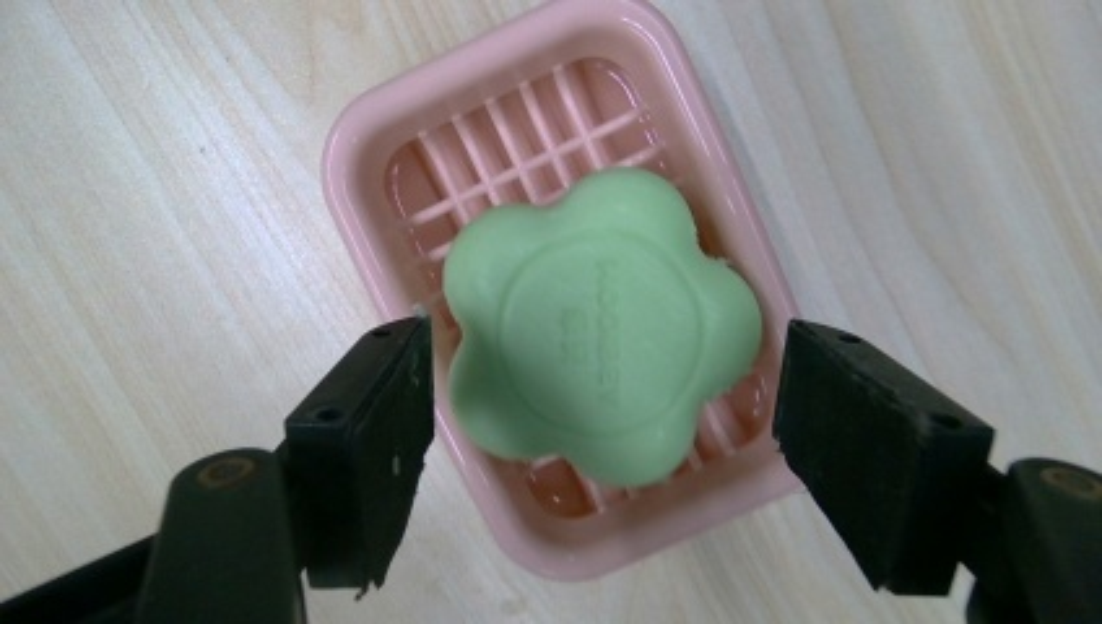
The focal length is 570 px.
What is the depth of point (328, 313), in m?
0.160
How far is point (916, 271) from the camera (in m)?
0.156
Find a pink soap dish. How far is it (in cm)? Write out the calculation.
Position in the image: (565, 97)
Edges: (468, 45), (691, 535)
Span in the image = √((691 - 468)² + (535 - 45)²) = 538 px
Actual span ≈ 12.1 cm
Depth = focal length × actual span / span in the image = 570 × 12.1 / 538 = 12.8 cm
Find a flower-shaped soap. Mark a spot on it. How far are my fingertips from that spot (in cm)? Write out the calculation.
Where the fingertips would meet: pixel (594, 344), depth ≈ 11.2 cm
Flower-shaped soap: pixel (609, 321), depth ≈ 10.6 cm
Ahead = object depth - fingertip depth = 10.6 - 11.2 = -0.6 cm
Right of the fingertips ≈ 0.2 cm
Down from the fingertips ≈ -0.5 cm
Total distance = √(ahead² + right² + down²) = √((-0.6)² + 0.2² + (-0.5)²) = 0.8 cm
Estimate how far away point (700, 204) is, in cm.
12.9
